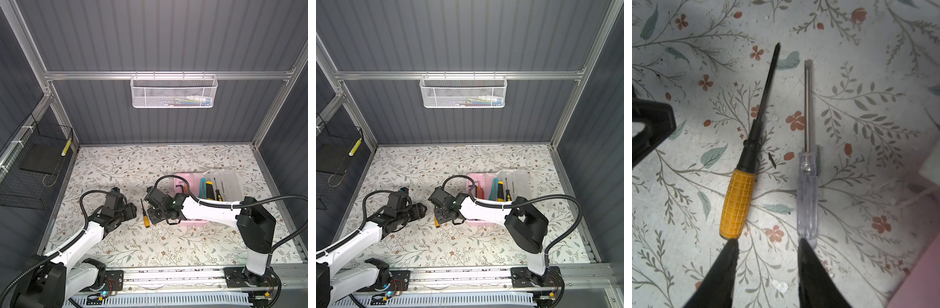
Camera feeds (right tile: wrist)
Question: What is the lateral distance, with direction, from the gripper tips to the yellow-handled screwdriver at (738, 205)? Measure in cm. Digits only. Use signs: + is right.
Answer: -2.2

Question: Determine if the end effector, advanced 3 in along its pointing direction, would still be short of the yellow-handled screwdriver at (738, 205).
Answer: Nope.

